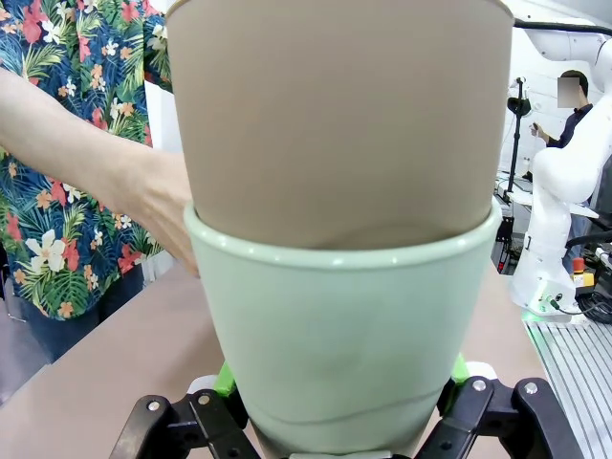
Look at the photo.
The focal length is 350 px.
Give the depth of the stacked cups located at (343, 239) relative to the camera. Measure in cm. Use a full sentence. Answer: The photo places the stacked cups located at (343, 239) at a depth of 6.4 centimeters.
how far past the point at (356, 445) is the point at (50, 426), depth-wise
Measure in cm. Use a full sentence. Answer: The depth of the point at (50, 426) exceeds that of the point at (356, 445) by 15.3 centimeters.
Which of the two, the point at (167, 415) or the point at (67, 277), is further from the camera? Use a full sentence. Answer: Between the point at (167, 415) and the point at (67, 277), the one lying at greater depth is the point at (67, 277).
Could you work out the distance between the point at (67, 277) and the stacked cups located at (343, 239)? Measure in cm. Use a full sentence. Answer: As the crow flies, the point at (67, 277) to the stacked cups located at (343, 239) is 58.8 centimeters.
